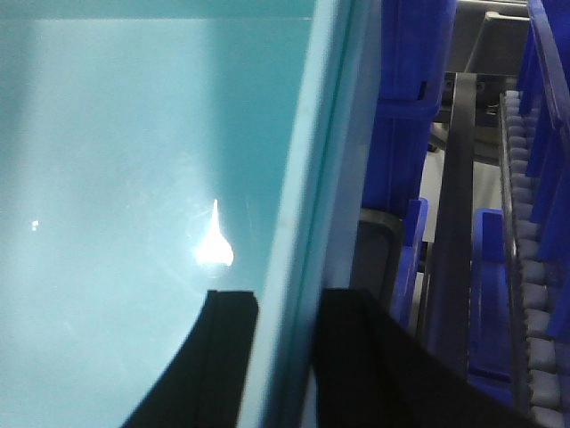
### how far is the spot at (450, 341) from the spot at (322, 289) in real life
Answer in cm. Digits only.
36.0

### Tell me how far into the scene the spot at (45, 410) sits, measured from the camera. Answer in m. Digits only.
0.201

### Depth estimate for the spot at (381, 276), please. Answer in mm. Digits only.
471

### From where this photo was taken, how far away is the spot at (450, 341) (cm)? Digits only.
41.5

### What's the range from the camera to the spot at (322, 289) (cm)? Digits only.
10.5

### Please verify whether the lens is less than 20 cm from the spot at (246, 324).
Yes

